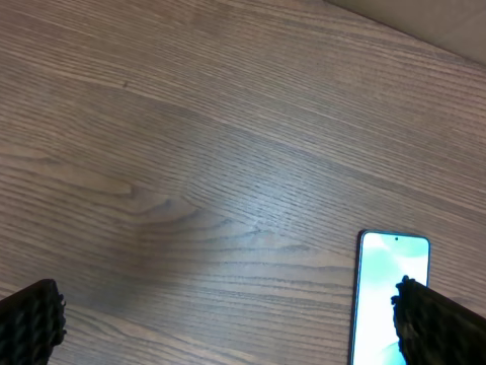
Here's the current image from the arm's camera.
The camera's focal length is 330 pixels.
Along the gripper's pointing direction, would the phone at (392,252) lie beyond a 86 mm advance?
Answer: yes
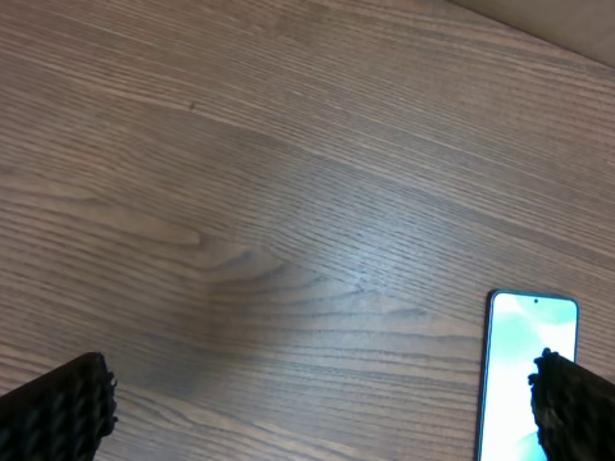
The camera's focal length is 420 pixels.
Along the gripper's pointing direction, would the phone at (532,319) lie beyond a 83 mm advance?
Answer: yes
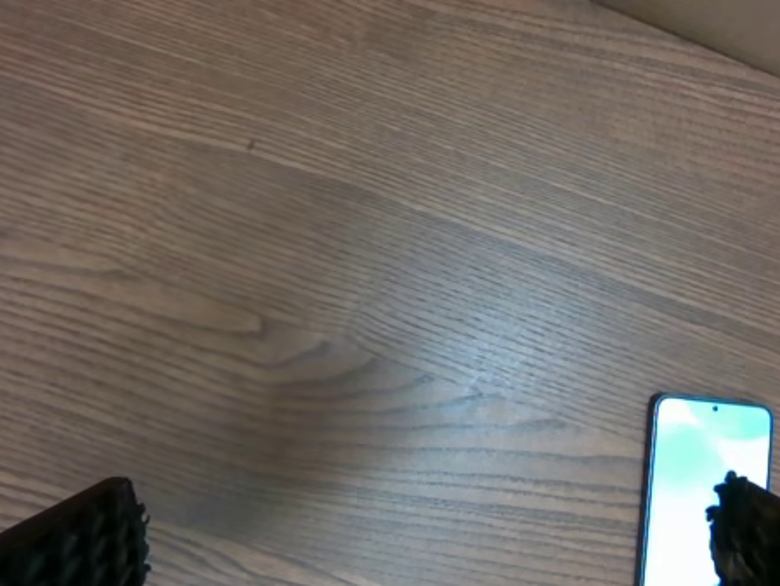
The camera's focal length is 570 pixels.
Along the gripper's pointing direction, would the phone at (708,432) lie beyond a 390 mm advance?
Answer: no
